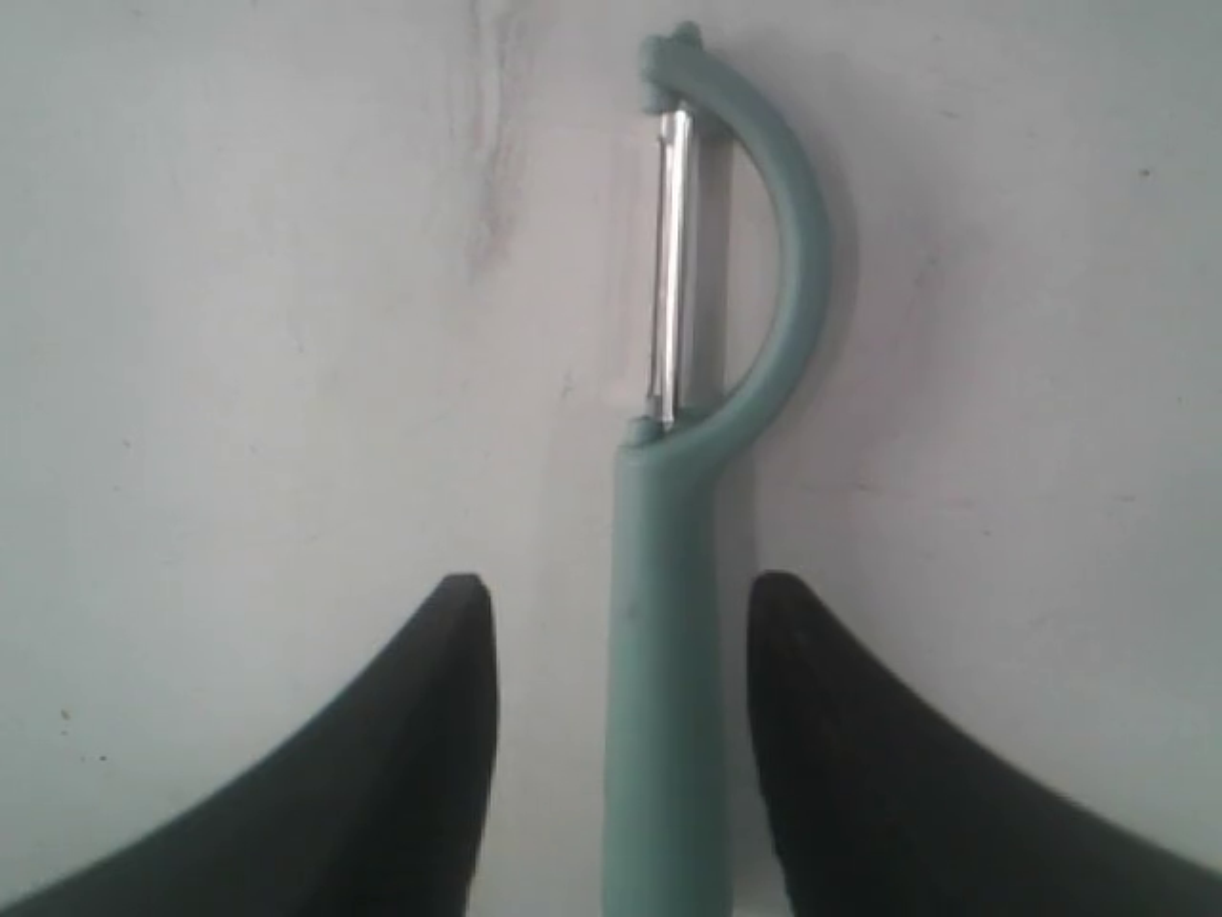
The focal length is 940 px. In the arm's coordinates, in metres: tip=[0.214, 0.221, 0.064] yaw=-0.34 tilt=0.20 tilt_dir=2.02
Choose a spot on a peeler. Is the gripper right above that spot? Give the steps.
Peeler: at (663, 816)
Where the gripper would land: (650, 558)
Offset right in the picture ≈ 0.004 m
Offset up in the picture ≈ -0.044 m
Picture right, in the arm's axes = (cos(yaw), sin(yaw)) = (cos(-0.34), sin(-0.34)) = (0.943, -0.333)
Picture up, in the arm's axes = (-sin(yaw), cos(yaw)) = (0.333, 0.943)
Move = offset right × picture right + offset up × picture up = 0.004 × (0.943, -0.333) + (-0.044) × (0.333, 0.943) = (-0.011, -0.043) m
Target = tip + move = (0.214, 0.221) + (-0.011, -0.043) = (0.203, 0.178) m
Distance to move = √((-0.011)² + (-0.043)²) = 0.044 m
Lined up (within 0.02 m)? 0.044 ≥ 0.02, so no
